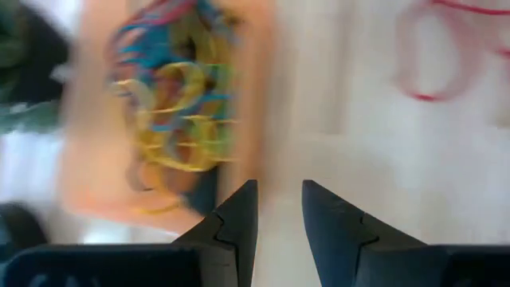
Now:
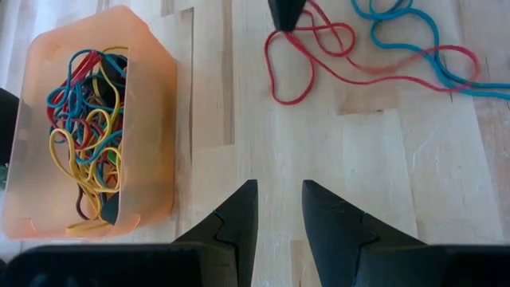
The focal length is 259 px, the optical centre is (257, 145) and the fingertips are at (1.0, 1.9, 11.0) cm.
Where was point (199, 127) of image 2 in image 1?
[298, 105]
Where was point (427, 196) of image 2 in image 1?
out of view
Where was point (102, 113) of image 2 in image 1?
[185, 69]
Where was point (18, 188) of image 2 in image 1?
[79, 145]
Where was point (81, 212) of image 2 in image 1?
[139, 180]
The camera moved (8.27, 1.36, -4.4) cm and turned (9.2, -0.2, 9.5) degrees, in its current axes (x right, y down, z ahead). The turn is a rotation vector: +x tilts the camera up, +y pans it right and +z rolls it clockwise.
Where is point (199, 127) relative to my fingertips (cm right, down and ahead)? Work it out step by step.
Same point in image 1: (298, 105)
Lens distortion: small
With the camera's turn undone = (298, 105) rotated by (-9.2, 0.2, -9.5) degrees = (295, 141)
Parallax in x = 295 - 199 = 96 px
Pixels from centre = 295 - 257 = 38 px
Depth = (focal length * move right - pixels from centre * move ahead) / parallax = (259 * 8.27 - 38 * (-4.4)) / 96 = (2141.93 - (-167.2)) / 96 = 2309.13 / 96 = 24.1 cm
Right of the camera = (x - centre x) * depth / focal length = (199 - 257) * 24.1 / 259 = -5.4 cm
Down from the camera = (y - centre y) * depth / focal length = (127 - 145) * 24.1 / 259 = -1.7 cm
Offset = (right, down, depth) - fingertips = (-5.4, -1.7, 24.1) - (1.0, 1.9, 11.0) = (-6.4, -3.6, 13.1) cm
If I closed now, would that point be between the fingertips? no
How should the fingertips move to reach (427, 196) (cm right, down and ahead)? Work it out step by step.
Same point in image 1: out of view, so can't triangulate
Depth ≈ 17.2 cm
Right of the camera = (x - centre x) * depth / focal length = (427 - 257) * 17.2 / 259 = 11.3 cm
Down from the camera = (y - centre y) * depth / focal length = (196 - 145) * 17.2 / 259 = 3.4 cm
Offset = (right, down, depth) - fingertips = (11.3, 3.4, 17.2) - (1.0, 1.9, 11.0) = (10.3, 1.5, 6.2) cm
If I closed now, would that point be between the fingertips? no
